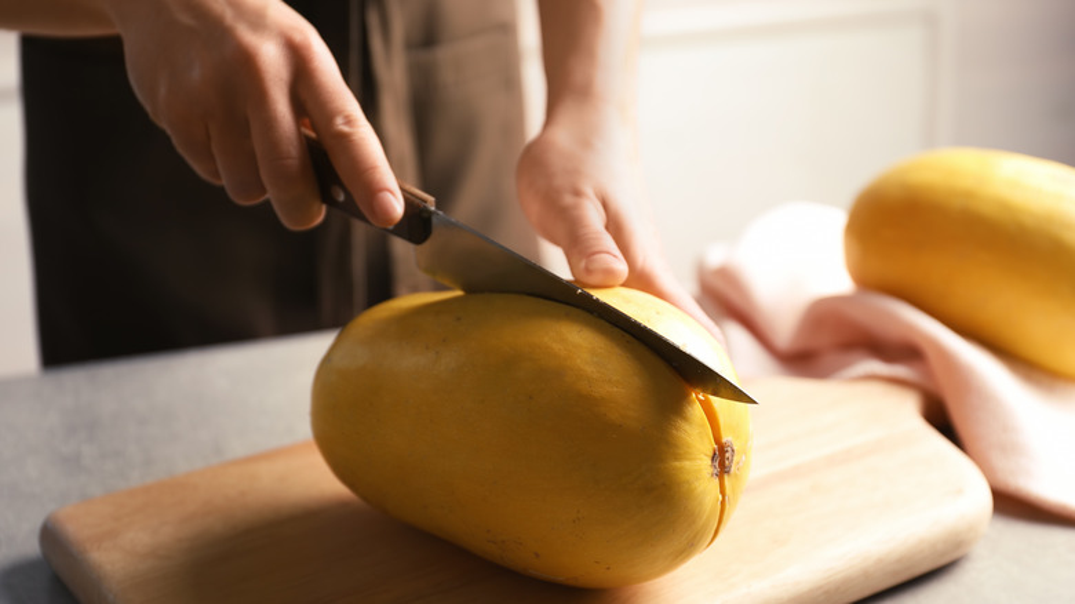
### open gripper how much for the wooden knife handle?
0.025 meters.

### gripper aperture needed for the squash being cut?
0.109 meters.

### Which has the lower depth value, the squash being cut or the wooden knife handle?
The squash being cut.

